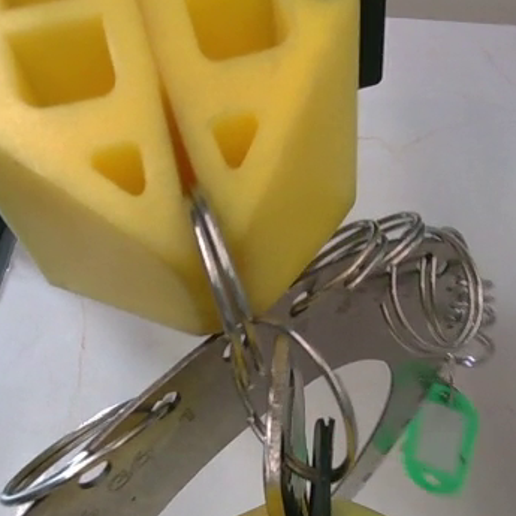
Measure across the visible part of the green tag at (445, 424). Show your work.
Actual size ≈ 5.0 cm
Opposite edges: (426, 489), (456, 389)
Size in the image = √((456 - 426)² + (489 - 389)²) = 104 px
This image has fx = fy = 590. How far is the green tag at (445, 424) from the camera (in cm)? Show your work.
Distance = focal length · actual size / size in the image = 590 · 5.0 / 104 = 28.4 cm
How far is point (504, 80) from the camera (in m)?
0.51
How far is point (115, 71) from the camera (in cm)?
6.3
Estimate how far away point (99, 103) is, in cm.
6.2
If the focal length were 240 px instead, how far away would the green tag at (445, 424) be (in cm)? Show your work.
Distance = focal length · actual size / size in the image = 240 · 5.0 / 104 = 11.5 cm
